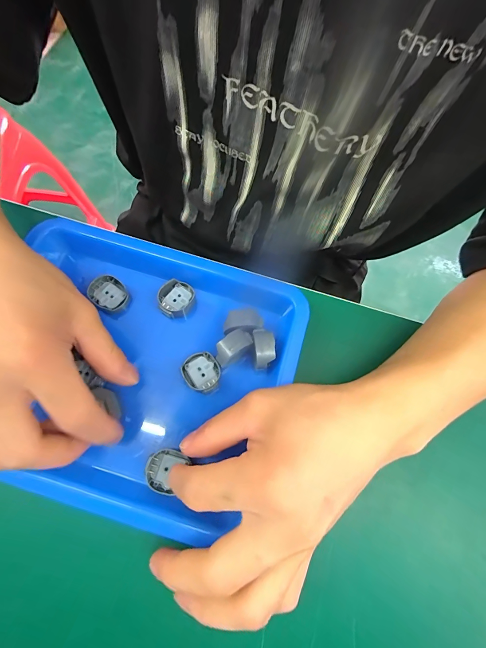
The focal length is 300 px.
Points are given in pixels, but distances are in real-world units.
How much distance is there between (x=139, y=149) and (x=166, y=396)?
0.208 m

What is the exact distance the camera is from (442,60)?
14.4 centimetres

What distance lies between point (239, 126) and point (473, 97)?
5.33 inches

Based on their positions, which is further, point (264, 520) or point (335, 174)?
point (335, 174)

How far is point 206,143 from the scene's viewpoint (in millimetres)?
231

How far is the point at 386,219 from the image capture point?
22.3 centimetres

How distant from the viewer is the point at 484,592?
18.7 centimetres

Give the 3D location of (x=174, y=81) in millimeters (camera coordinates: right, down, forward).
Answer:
(-44, -157, 197)

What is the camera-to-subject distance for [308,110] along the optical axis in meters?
0.184

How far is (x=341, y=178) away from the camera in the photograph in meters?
0.214

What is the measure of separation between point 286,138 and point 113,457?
0.240 m

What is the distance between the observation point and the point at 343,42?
0.150m

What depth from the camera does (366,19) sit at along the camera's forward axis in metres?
0.140

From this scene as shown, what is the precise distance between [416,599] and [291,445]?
0.150m

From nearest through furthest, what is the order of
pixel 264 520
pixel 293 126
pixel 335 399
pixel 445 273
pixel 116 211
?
pixel 264 520 → pixel 335 399 → pixel 293 126 → pixel 445 273 → pixel 116 211

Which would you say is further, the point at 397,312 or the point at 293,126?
the point at 397,312

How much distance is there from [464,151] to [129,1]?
0.210 m

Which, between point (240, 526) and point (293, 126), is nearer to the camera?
point (240, 526)

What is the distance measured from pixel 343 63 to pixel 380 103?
28mm

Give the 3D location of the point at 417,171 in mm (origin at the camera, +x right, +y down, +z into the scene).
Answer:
(113, -99, 197)

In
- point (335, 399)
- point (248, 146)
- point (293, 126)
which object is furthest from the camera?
point (248, 146)

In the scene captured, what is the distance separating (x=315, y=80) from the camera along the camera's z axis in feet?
0.553

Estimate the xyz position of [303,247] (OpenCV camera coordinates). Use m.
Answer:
(0.054, -0.067, 0.269)
